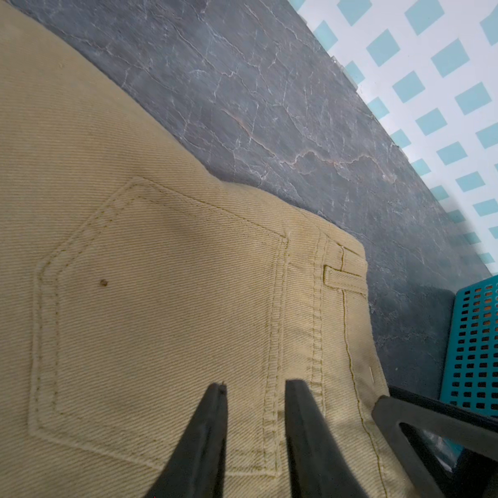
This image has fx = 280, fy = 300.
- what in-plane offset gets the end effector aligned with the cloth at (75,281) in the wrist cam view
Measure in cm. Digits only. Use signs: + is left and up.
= (+8.4, +1.2)
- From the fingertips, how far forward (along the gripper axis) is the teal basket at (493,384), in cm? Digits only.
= 12.7
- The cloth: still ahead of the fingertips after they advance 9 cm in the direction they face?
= No.
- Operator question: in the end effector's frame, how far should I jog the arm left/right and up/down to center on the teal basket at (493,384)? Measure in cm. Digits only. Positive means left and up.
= (-24.4, -16.0)
